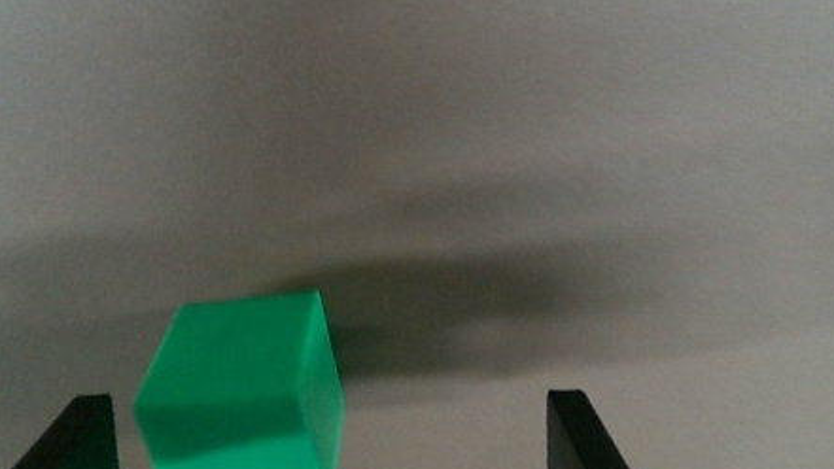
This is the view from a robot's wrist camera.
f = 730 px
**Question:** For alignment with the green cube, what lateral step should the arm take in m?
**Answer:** 0.018 metres to the left

